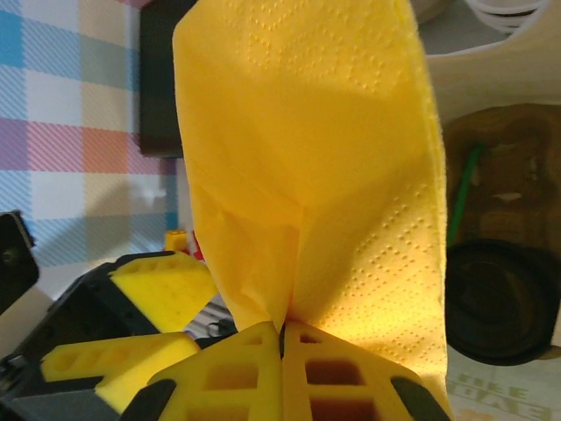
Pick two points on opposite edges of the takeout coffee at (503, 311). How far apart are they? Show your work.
Actual size ≈ 8.4 cm
Edges: (503, 241), (503, 364)
Apparent size = 364 − 241 = 123 px
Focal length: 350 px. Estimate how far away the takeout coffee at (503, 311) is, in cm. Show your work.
Depth = focal length × actual size / apparent size = 350 × 8.4 / 123 = 23.9 cm
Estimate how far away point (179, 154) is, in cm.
61.2
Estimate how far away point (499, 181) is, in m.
0.328
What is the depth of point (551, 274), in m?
0.222
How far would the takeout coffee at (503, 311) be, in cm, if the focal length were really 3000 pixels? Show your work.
Depth = focal length × actual size / apparent size = 3000 × 8.4 / 123 = 204.9 cm
